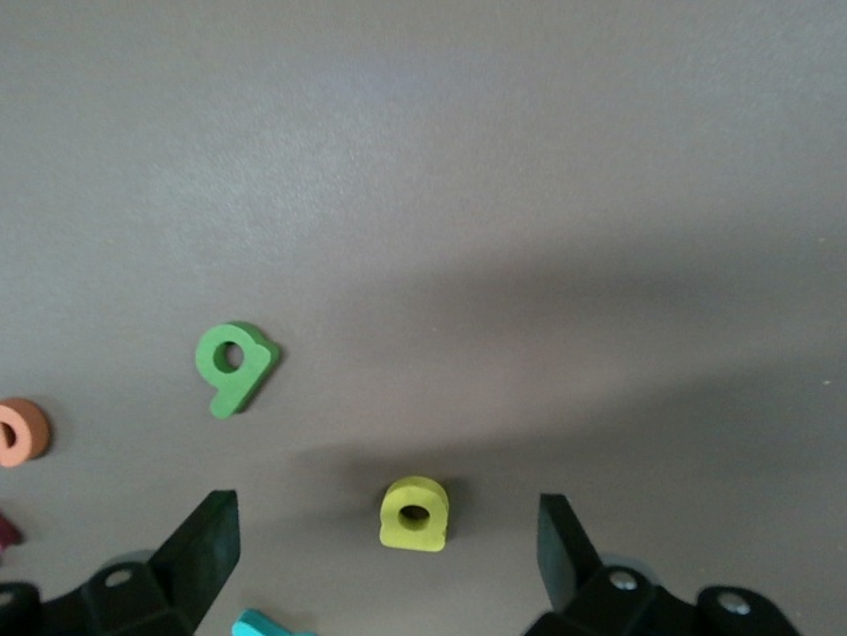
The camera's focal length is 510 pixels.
If something struck the dark green letter @ column 234, row 366 on its right as seen in the photo, would the dark green letter @ column 234, row 366 move toward the middle or the edge of the frame?
The edge.
If someone viewed this photo upside down, would the yellow round-bowled letter @ column 413, row 514 look higher than the dark green letter @ column 234, row 366 to them?
Yes.
From the camera's view, the yellow round-bowled letter @ column 413, row 514 is on which side of the dark green letter @ column 234, row 366: left or right?
Right.
